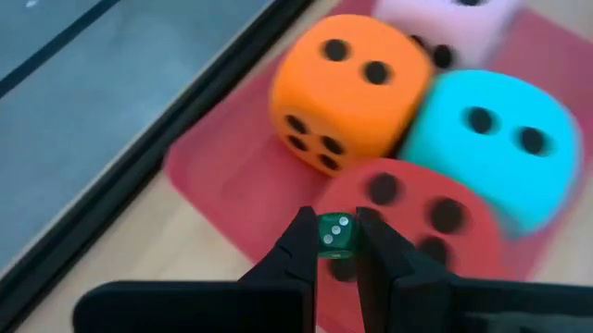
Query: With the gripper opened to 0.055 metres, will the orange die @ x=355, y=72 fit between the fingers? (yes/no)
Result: No.
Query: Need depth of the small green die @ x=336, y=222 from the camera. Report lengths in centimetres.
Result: 9.7
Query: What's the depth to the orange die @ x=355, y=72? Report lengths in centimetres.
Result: 16.6
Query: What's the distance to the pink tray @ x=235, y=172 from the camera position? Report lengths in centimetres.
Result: 23.0
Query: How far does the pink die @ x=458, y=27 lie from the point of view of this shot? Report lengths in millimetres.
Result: 178
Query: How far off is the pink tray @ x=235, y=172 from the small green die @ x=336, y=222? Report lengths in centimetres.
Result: 14.8
